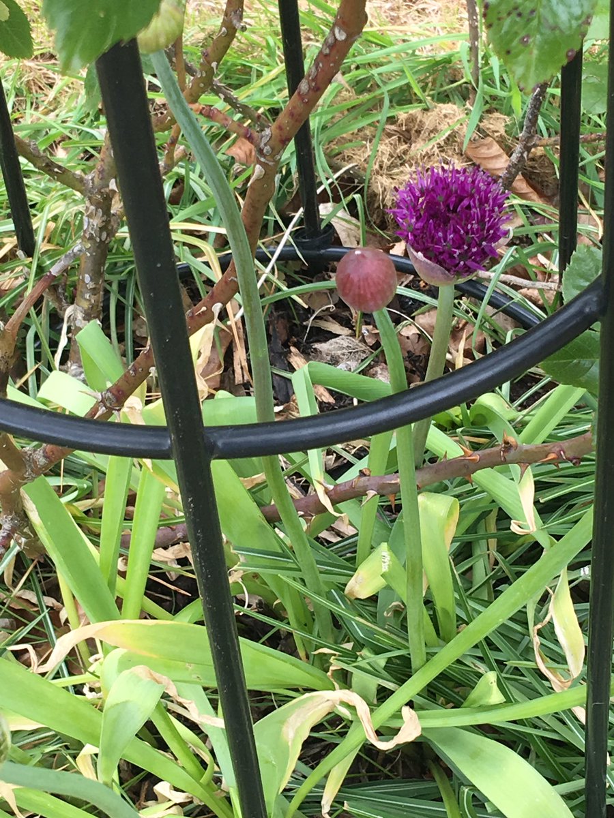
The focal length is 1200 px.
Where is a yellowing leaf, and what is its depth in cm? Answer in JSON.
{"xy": [299, 724], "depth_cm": 86.7}
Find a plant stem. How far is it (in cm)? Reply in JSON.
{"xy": [406, 495], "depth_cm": 87.0}
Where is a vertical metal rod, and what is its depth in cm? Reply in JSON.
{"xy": [569, 159], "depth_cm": 111.9}
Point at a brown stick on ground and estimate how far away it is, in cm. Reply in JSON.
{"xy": [423, 478], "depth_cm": 103.3}
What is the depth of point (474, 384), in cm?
70.4
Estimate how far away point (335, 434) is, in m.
0.699
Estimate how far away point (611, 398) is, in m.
0.729
